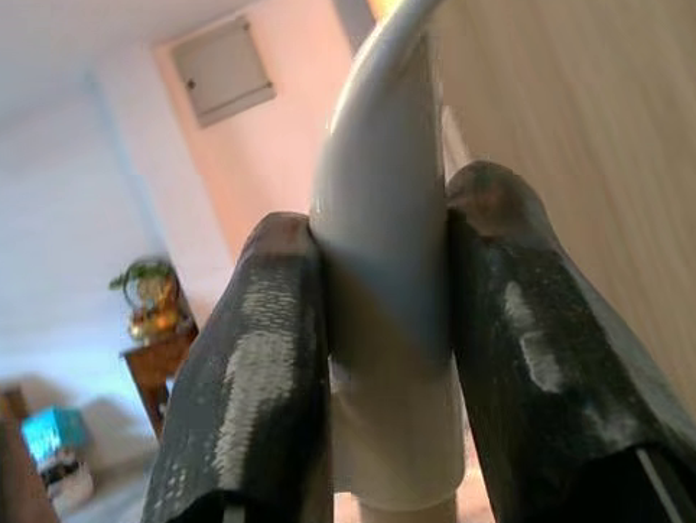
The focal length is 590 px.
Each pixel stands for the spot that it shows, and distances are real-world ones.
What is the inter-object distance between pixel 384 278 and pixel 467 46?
3.206ft

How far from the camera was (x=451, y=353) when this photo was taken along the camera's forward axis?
0.297 ft

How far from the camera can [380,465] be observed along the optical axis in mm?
97

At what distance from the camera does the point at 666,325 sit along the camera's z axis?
1.007 meters

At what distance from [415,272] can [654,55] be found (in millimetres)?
1031

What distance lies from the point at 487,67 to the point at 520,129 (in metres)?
0.117

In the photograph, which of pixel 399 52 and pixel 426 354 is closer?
pixel 399 52

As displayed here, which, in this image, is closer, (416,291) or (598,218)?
(416,291)

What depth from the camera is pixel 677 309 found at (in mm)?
1000

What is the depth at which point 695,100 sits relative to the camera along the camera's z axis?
36.74 inches

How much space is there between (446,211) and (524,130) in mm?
959

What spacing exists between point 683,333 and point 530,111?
1.484 ft

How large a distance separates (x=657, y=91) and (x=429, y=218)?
1018 mm

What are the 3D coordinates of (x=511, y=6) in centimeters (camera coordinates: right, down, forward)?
(26.8, -41.9, 95.0)

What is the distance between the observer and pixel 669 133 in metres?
0.946

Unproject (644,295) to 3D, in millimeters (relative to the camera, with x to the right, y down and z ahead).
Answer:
(498, 56, 1001)

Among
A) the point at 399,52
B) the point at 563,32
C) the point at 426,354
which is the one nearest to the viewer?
the point at 399,52

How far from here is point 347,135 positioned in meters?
0.075

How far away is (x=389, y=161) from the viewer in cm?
7.6

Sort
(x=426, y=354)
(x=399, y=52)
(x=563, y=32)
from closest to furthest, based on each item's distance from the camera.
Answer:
(x=399, y=52)
(x=426, y=354)
(x=563, y=32)

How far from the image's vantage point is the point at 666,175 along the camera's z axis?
959 millimetres

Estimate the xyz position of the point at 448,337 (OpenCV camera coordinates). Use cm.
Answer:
(1.5, 1.1, 8.9)

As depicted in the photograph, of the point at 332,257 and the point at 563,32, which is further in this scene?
the point at 563,32
